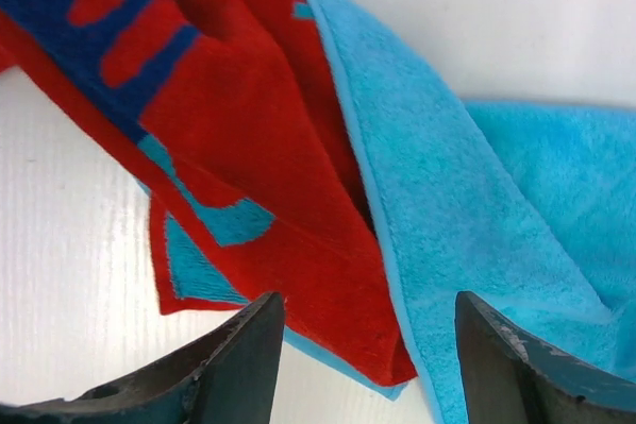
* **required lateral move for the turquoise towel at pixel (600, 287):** right
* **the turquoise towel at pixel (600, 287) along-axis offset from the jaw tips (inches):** 2.7
